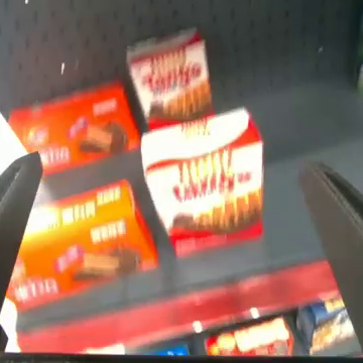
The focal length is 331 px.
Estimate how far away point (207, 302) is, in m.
0.336
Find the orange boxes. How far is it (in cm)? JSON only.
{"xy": [85, 237], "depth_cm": 31.4}
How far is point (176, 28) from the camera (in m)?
0.441
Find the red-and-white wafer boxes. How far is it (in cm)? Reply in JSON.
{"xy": [203, 186], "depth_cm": 29.9}
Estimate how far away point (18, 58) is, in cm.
43.6
